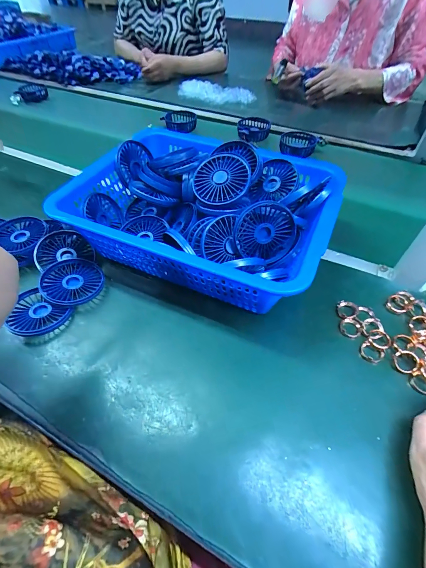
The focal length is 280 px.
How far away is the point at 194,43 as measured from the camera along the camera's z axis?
1.57m

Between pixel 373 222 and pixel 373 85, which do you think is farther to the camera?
pixel 373 85

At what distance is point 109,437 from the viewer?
0.32m

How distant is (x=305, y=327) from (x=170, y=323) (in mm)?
194

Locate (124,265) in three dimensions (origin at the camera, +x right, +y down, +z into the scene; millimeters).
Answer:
(-146, -29, 465)

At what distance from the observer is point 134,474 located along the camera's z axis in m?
0.29

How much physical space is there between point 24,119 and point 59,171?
366mm

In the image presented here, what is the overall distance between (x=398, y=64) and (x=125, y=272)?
3.653 ft

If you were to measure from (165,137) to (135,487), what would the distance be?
1.806ft

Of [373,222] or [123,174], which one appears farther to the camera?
[373,222]

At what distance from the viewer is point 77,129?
0.80 metres

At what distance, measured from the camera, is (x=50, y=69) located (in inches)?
35.26

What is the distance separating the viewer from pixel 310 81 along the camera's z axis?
3.073 ft

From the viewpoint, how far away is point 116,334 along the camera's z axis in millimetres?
398

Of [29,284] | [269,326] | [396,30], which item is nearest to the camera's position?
[269,326]

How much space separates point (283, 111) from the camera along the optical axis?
3.007 ft

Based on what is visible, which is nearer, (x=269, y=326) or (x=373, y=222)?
(x=269, y=326)

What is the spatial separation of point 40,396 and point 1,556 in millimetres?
200

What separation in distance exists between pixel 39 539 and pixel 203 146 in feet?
1.78

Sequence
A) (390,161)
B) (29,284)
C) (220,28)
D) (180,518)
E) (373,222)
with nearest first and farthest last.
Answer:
1. (180,518)
2. (29,284)
3. (373,222)
4. (390,161)
5. (220,28)

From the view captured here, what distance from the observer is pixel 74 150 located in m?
0.85

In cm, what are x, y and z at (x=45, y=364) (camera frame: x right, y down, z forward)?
(-22.0, 10.6, 37.1)

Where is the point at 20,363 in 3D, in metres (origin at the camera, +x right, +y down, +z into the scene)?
(-0.251, 0.104, 0.367)
